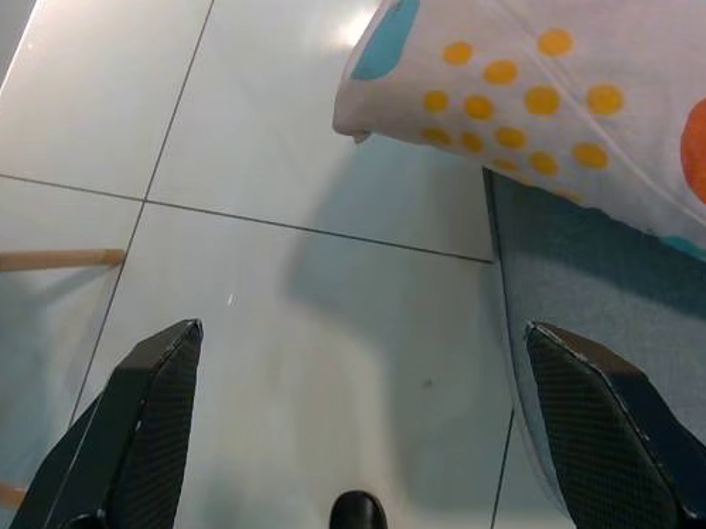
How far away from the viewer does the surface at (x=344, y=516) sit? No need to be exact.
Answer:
0.67 m, roughly.
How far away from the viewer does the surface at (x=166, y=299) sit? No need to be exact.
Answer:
0.81 m, roughly.
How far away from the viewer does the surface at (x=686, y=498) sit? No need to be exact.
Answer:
0.07 m, roughly.
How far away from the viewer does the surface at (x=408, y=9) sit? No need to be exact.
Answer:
0.34 m, roughly.
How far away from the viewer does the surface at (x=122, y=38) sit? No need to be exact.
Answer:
0.94 m, roughly.
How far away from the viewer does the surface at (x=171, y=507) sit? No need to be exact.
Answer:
0.09 m, roughly.
